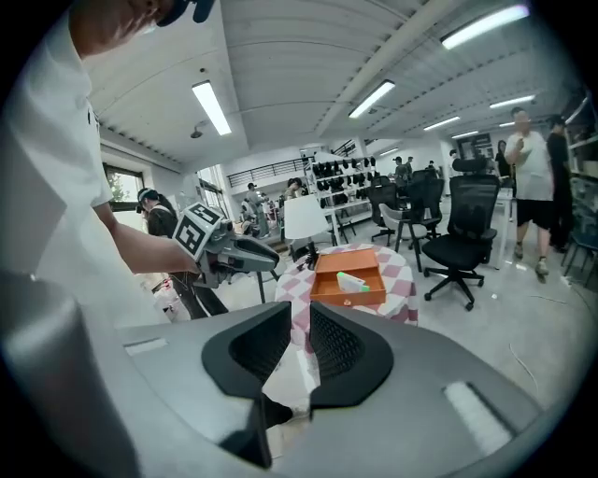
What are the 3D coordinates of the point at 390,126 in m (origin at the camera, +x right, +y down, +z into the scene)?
(2.982, -3.547, 3.510)

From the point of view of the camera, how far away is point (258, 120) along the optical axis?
7.708 feet

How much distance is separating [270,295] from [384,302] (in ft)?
5.298

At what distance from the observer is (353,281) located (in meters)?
0.420

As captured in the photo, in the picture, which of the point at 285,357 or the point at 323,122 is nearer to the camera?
the point at 285,357

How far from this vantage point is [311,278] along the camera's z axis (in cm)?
63.5

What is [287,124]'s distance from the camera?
2799 millimetres

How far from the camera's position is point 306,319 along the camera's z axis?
0.417 m

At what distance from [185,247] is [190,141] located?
3.376m

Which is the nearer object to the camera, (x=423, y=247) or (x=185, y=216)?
(x=185, y=216)

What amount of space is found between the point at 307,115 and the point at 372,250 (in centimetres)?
335.5

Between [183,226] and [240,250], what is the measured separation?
0.107 meters

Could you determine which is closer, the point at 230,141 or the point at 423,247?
the point at 423,247

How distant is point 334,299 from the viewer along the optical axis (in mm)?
420

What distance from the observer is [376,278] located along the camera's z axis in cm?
48.1

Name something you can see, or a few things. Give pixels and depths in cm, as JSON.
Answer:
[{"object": "package", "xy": [352, 281], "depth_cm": 42.1}, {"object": "container", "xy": [346, 298], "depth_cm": 40.6}]

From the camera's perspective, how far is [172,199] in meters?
2.005

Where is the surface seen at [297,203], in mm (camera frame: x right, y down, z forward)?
(-10, -137, 639)
